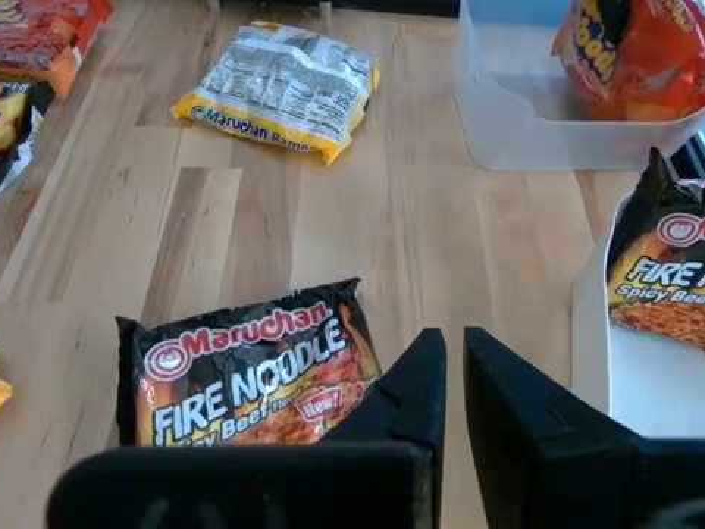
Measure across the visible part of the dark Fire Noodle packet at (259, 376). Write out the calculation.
Actual span ≈ 12.7 cm
Edges: (125, 409), (372, 350)
Span in the image = √((372 - 125)² + (409 - 350)²) = 254 px
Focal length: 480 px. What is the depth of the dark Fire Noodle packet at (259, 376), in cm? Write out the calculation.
Distance from the camera = focal length · actual span / span in the image = 480 · 12.7 / 254 = 24.0 cm
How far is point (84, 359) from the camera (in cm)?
27.3
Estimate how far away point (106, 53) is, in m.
0.41
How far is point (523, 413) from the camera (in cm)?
6.7
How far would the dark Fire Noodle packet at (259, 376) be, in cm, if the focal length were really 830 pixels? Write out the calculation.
Distance from the camera = focal length · actual span / span in the image = 830 · 12.7 / 254 = 41.5 cm
